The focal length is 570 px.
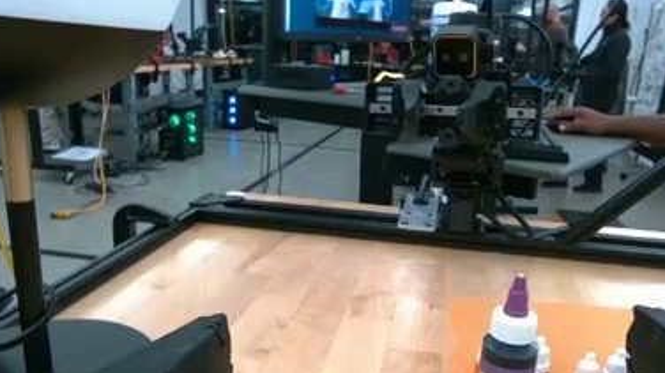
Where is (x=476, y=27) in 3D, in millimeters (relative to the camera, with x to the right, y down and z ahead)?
(152, -166, 603)

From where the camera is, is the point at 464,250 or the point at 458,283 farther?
the point at 464,250

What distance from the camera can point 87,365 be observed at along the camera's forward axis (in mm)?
401

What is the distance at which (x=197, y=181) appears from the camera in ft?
11.429

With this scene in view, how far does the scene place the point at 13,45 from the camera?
28.8 centimetres

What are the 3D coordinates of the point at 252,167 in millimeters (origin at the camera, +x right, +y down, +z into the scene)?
(-522, -122, 3839)

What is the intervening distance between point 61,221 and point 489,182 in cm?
274.0

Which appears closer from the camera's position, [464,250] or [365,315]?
[365,315]

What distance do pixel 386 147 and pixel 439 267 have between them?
0.474 m

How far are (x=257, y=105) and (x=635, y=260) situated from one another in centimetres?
89.7

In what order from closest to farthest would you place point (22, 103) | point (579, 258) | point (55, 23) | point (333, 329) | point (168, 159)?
1. point (55, 23)
2. point (22, 103)
3. point (333, 329)
4. point (579, 258)
5. point (168, 159)

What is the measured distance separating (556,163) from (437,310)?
532 mm

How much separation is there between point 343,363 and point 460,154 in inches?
13.87

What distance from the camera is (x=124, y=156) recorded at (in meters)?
3.795

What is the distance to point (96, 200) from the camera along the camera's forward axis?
326.9cm

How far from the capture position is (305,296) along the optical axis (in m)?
0.588

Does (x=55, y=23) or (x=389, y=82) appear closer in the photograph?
(x=55, y=23)

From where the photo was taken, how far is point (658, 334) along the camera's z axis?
0.296 ft

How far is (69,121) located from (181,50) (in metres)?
0.943

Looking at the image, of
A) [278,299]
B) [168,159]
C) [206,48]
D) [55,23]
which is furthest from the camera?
[206,48]

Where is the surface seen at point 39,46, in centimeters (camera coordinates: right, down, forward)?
(-14.2, -6.8, 29.4)

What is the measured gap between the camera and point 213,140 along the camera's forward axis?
474.6 centimetres

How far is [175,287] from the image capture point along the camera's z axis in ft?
1.965
